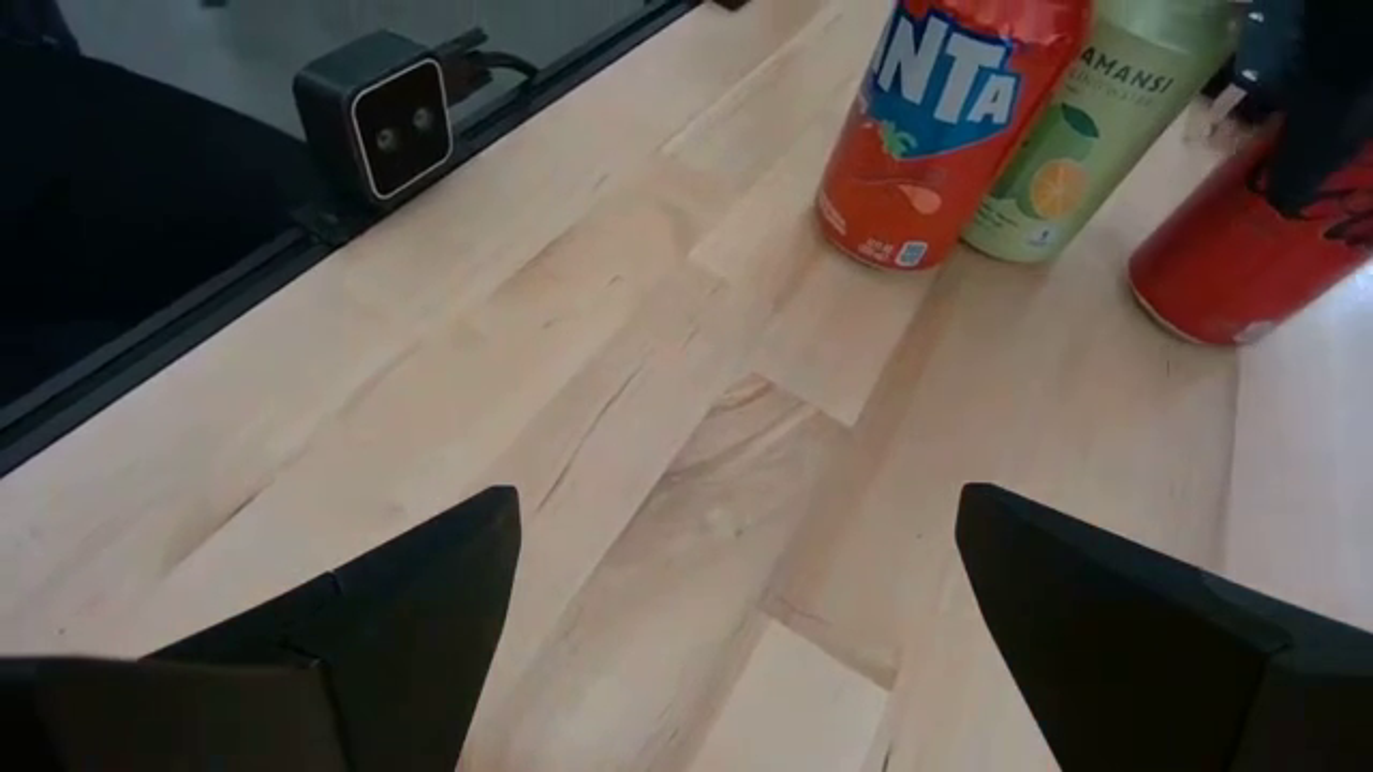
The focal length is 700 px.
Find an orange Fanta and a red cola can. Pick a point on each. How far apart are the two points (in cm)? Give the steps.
Orange Fanta: at (975, 56), depth ≈ 22.4 cm
Red cola can: at (1236, 264), depth ≈ 27.9 cm
Difference across the image ≈ 14.3 cm
Depth difference = 27.9 - 22.4 = 5.5 cm
Total distance = √(difference across the image² + depth difference²) = √(14.3² + 5.5²) = 15.3 cm
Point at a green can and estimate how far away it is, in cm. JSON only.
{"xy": [1161, 43], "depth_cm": 22.9}
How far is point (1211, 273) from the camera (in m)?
0.287
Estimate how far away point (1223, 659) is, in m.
0.060
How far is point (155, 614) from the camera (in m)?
0.180
